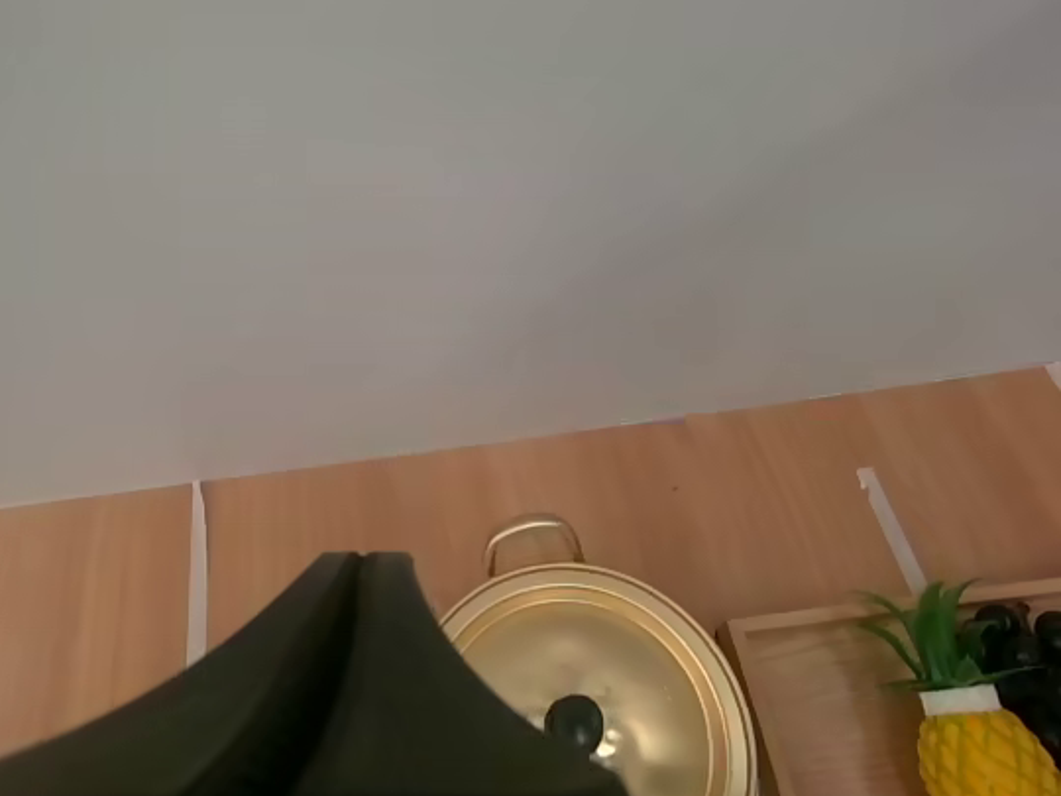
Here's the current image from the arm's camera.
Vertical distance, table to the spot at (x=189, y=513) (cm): 0.0
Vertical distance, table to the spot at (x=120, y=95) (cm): 31.5
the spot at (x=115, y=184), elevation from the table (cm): 27.5
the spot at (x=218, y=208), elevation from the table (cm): 25.4
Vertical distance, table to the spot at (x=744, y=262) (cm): 16.6
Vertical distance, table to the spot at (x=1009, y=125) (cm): 23.9
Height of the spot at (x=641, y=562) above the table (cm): 0.0
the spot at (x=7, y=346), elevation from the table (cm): 18.0
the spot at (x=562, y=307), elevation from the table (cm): 14.9
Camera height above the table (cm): 48.1
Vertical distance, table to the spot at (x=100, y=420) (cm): 9.8
